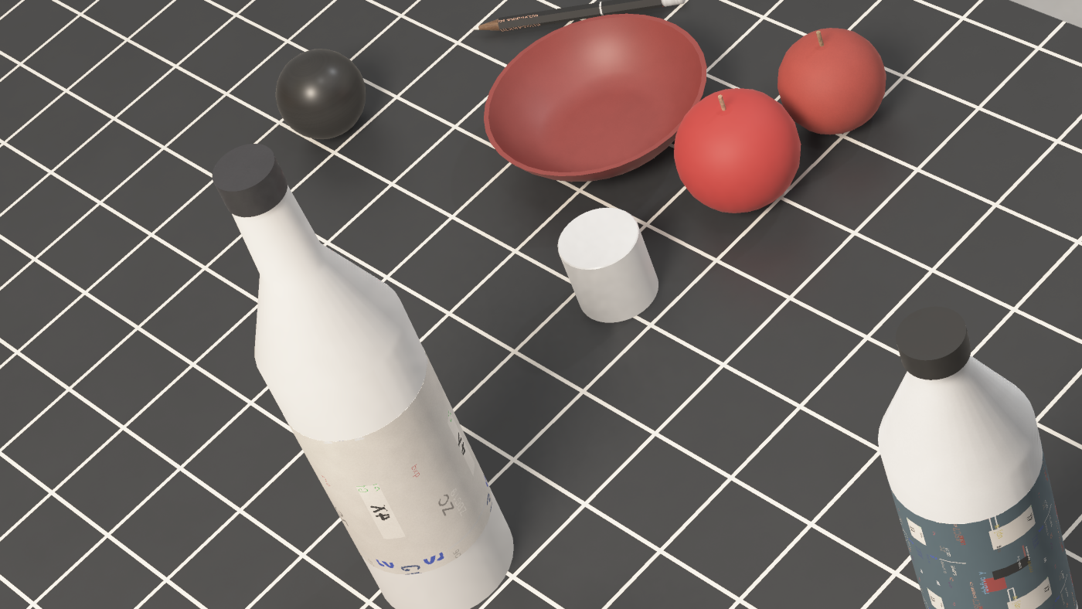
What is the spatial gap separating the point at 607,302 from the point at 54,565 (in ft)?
1.133

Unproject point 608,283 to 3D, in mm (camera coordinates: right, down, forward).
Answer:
(38, -12, 1417)

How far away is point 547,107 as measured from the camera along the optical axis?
5.145 feet

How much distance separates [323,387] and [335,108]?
413 millimetres

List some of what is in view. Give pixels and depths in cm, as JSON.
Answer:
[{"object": "cylinder", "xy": [608, 264], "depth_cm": 140.8}]

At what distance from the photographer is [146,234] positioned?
5.273 feet

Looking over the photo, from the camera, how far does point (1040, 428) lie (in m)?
1.307

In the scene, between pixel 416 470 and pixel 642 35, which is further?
pixel 642 35

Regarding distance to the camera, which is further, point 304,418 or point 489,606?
point 489,606

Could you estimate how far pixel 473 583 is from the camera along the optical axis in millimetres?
1323

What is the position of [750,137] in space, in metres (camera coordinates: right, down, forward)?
(0.117, -0.093, 1.423)

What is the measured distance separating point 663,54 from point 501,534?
363mm

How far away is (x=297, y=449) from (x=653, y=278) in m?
0.223

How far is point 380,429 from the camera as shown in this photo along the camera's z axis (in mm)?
1228

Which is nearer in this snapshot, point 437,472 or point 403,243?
point 437,472

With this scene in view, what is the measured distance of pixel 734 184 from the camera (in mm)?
1429

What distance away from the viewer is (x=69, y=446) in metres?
1.499

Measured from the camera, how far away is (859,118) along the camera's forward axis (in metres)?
1.466
